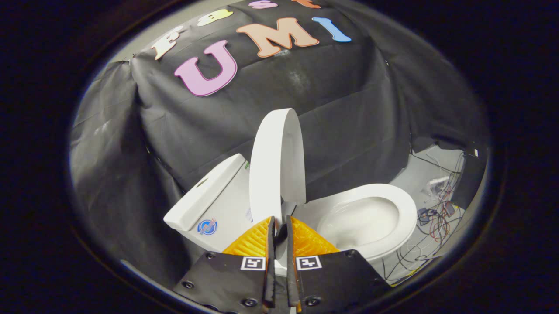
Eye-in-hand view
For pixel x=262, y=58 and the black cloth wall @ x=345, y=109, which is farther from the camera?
The black cloth wall @ x=345, y=109
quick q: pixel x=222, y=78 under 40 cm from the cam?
No
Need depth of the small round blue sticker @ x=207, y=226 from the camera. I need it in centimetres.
23.1 cm
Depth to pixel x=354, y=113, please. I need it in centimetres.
63.3 cm
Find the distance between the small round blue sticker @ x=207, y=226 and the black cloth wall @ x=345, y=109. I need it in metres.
0.758 m
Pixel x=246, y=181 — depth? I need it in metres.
0.399 m
